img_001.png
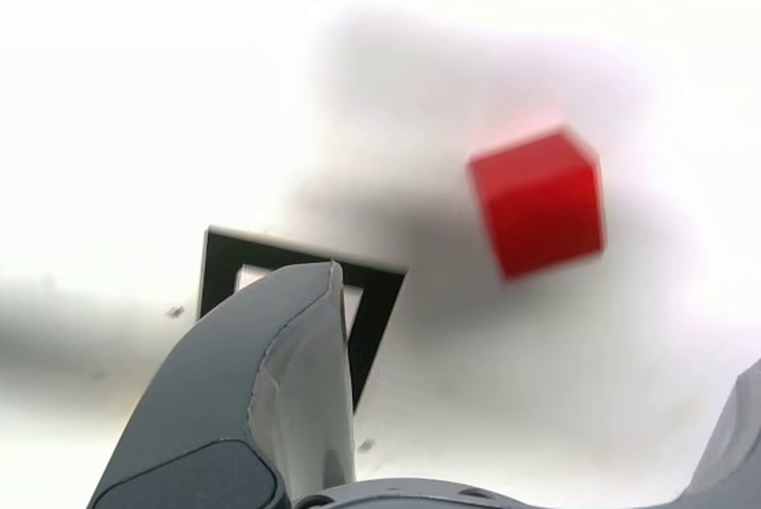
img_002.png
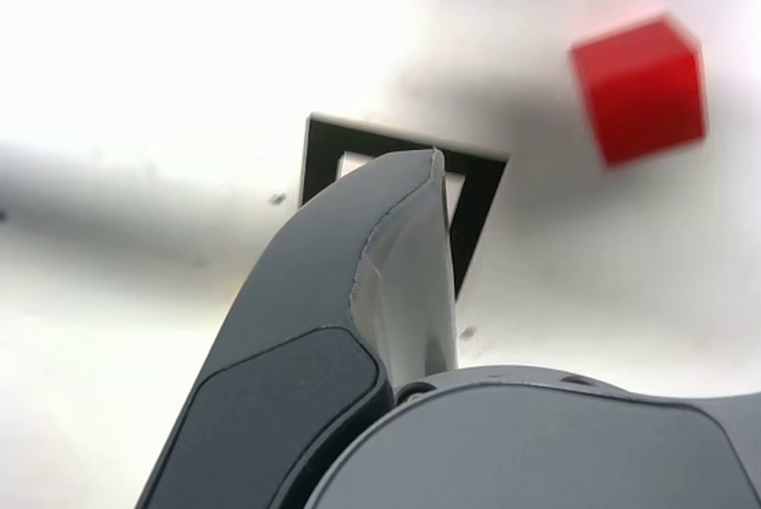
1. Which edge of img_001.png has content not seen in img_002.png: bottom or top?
Top
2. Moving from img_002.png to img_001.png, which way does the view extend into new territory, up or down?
Up
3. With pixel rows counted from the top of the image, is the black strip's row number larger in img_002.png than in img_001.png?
No
